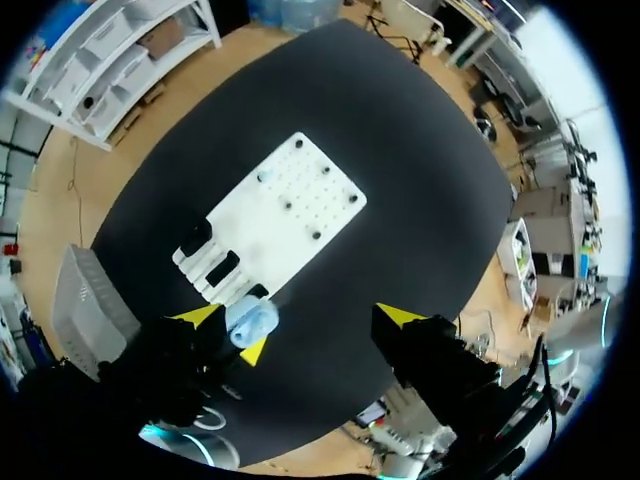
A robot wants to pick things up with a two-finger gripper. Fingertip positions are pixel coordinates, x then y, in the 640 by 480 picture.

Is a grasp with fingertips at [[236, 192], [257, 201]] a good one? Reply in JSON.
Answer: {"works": false, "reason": "misses"}

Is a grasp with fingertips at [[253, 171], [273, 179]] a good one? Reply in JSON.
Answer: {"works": true}

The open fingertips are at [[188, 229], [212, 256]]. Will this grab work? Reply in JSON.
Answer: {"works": true}

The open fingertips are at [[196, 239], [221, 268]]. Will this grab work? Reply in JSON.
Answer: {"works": false, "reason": "blocked"}

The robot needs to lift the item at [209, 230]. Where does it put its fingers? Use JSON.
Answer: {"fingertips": [[194, 229], [210, 250]]}

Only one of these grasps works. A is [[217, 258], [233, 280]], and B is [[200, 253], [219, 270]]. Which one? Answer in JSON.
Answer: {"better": "A", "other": "finger_hits_object"}

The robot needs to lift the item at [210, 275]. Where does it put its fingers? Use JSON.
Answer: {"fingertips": [[218, 256], [236, 277]]}

